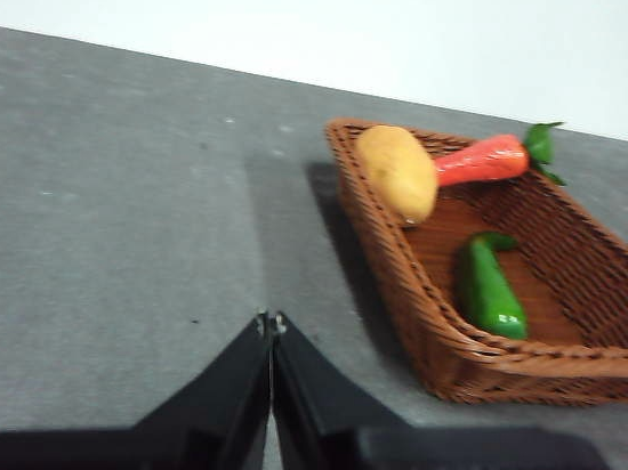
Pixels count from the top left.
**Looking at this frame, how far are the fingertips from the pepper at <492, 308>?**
21.6 centimeters

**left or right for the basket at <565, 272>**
right

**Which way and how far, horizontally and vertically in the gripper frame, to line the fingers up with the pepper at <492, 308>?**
right: 12.9 centimeters; down: 8.1 centimeters

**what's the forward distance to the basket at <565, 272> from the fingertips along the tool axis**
23.5 centimeters

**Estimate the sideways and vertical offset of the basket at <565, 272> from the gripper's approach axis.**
right: 21.8 centimeters; down: 9.7 centimeters

